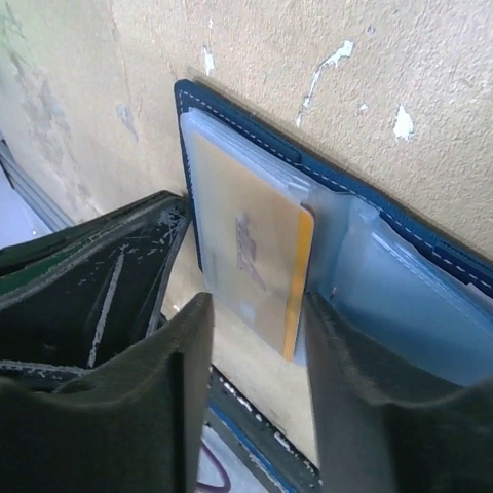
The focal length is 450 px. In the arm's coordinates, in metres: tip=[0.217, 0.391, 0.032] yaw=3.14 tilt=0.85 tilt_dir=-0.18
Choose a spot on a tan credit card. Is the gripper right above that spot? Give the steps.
Tan credit card: at (256, 226)
Going straight down, the gripper lands at: (279, 284)
Offset right in the picture: about -0.011 m
Offset up in the picture: about 0.020 m
Picture right, in the arm's axes = (cos(yaw), sin(yaw)) = (cos(3.14), sin(3.14)) = (-1.000, 0.002)
Picture up, in the arm's axes = (-sin(yaw), cos(yaw)) = (-0.002, -1.000)
Move = offset right * picture right + offset up * picture up = -0.011 * (-1.000, 0.002) + 0.020 * (-0.002, -1.000) = (0.011, -0.020) m
New position = tip + move = (0.217, 0.391) + (0.011, -0.020) = (0.228, 0.371) m
Distance to move = sqrt(0.011^2 + (-0.020)^2) = 0.023 m
Lined up (within 0.02 m)? 0.023 >= 0.02, so no
